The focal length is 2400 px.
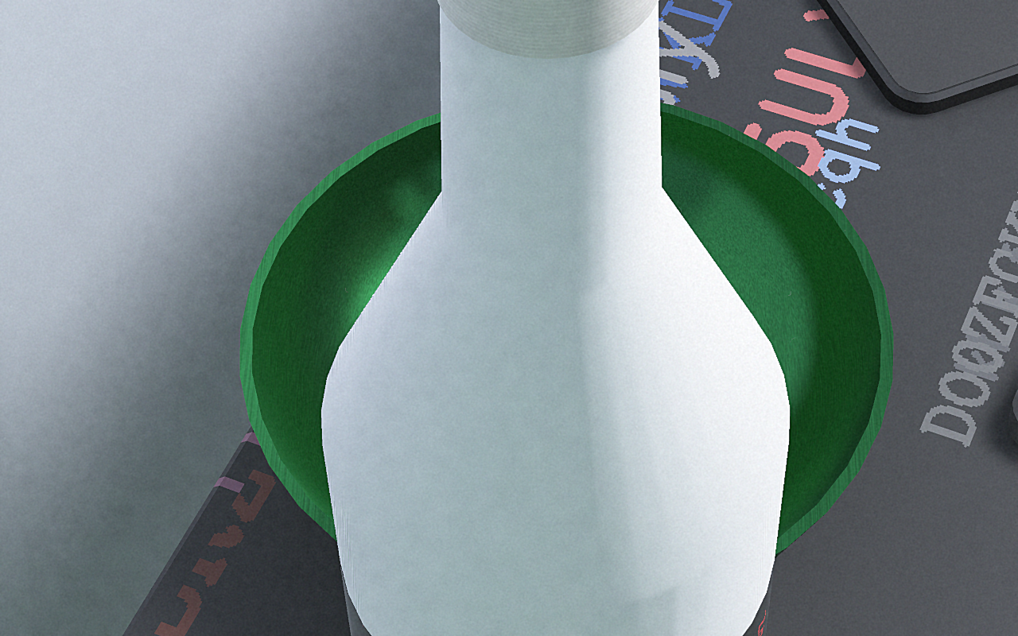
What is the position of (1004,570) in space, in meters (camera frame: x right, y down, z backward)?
(0.121, 0.062, -0.584)

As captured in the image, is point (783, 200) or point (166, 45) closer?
point (783, 200)

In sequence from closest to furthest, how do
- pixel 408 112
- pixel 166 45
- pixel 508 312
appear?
1. pixel 508 312
2. pixel 166 45
3. pixel 408 112

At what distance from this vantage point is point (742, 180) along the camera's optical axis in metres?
0.619

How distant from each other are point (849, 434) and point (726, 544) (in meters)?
0.206

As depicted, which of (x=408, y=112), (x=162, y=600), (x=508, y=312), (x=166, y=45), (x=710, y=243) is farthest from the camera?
(x=408, y=112)

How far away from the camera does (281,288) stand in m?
0.598

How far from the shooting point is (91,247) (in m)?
0.797

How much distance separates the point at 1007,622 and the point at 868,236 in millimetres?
122

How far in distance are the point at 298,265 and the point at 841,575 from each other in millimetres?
155

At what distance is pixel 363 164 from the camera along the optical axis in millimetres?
615

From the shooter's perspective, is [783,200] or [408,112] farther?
[408,112]

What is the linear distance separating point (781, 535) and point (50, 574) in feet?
1.225

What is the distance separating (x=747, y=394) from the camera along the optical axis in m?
0.370

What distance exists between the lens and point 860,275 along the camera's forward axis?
23.23 inches

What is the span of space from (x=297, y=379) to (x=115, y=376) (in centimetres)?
26.7

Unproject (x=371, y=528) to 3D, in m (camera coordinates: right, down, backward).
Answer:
(-0.022, 0.033, -0.374)

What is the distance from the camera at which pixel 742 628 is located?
0.402 metres

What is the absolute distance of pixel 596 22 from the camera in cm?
29.9

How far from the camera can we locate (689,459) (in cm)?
36.1

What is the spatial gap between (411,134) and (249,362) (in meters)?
0.082

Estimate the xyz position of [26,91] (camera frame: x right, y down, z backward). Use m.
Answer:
(-0.145, -0.068, -0.722)

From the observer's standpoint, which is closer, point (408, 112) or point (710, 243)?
point (710, 243)
